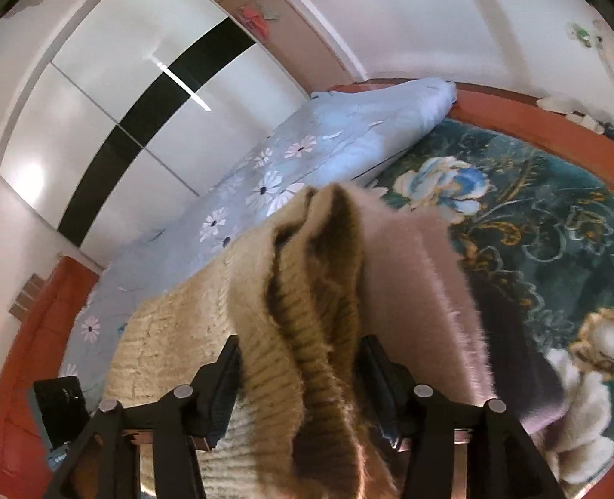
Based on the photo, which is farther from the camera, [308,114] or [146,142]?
[146,142]

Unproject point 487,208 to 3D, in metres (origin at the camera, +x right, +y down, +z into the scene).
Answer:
(0.267, -0.067, 0.323)

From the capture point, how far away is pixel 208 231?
39.63 inches

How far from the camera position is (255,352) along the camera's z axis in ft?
0.324

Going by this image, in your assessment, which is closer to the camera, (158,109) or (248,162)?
(248,162)

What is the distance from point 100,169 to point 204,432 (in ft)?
6.857

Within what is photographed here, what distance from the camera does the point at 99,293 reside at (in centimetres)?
118.4

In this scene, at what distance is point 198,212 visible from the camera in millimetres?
1284

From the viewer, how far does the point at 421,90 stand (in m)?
0.505

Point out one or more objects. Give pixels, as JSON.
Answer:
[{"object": "pink fuzzy garment", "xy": [423, 287]}, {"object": "folded quilt", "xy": [324, 149]}]

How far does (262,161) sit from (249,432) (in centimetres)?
109.1

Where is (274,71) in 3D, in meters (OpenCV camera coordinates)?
(-0.206, -1.197, 1.462)

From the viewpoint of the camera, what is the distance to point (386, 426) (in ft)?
0.221

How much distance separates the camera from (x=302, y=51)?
258.8 centimetres

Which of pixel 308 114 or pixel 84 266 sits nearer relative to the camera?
pixel 308 114

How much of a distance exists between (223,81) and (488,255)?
1.766m

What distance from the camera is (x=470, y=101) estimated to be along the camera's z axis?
0.490 meters

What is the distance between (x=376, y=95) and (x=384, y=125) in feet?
0.855
